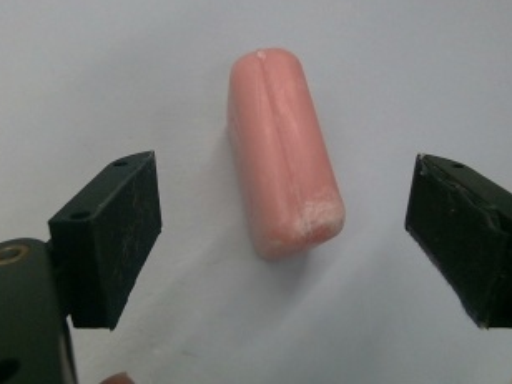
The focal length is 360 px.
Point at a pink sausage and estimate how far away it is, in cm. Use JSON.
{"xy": [286, 152], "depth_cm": 12.7}
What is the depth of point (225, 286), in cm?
16.2
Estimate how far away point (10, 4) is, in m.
0.197
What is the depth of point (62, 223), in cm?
7.2
